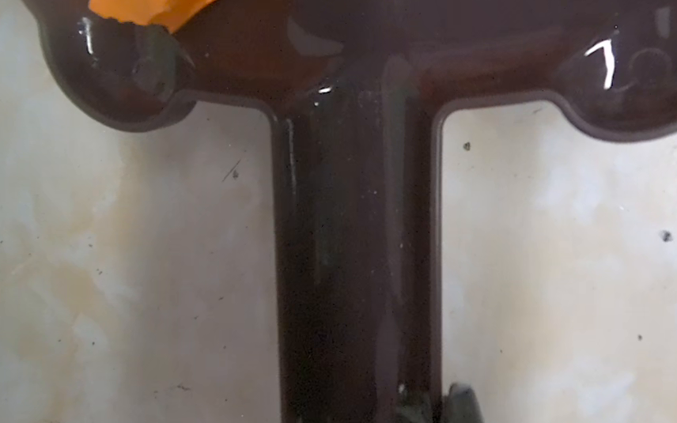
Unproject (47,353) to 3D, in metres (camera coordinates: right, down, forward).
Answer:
(-0.082, 0.036, 0.179)

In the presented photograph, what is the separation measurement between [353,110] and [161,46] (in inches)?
1.70

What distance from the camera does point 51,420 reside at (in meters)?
0.19

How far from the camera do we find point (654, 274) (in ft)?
0.36

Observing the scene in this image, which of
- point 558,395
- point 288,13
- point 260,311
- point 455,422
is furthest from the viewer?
point 260,311

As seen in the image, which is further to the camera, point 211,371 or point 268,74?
point 211,371

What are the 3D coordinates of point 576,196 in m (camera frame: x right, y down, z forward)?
(0.053, -0.003, 0.112)

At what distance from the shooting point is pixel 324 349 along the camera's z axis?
0.11 meters

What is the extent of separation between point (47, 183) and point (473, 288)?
117mm

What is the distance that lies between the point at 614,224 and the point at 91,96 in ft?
0.38

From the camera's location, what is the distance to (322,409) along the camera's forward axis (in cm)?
11.5

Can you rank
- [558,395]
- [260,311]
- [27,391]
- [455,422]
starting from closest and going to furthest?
[455,422], [558,395], [260,311], [27,391]

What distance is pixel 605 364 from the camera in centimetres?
12.2

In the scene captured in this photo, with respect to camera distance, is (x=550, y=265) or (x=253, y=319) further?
(x=253, y=319)

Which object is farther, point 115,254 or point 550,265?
point 115,254

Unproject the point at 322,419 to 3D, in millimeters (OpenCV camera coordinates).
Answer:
(-2, 38, 115)

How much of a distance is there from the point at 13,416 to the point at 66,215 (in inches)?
2.68

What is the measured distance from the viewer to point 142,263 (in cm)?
15.8

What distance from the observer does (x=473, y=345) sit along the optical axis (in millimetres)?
132

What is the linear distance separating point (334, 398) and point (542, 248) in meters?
0.05

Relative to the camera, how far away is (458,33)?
9.6 cm

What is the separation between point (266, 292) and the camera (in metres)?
0.15

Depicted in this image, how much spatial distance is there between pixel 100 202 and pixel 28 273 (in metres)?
0.03
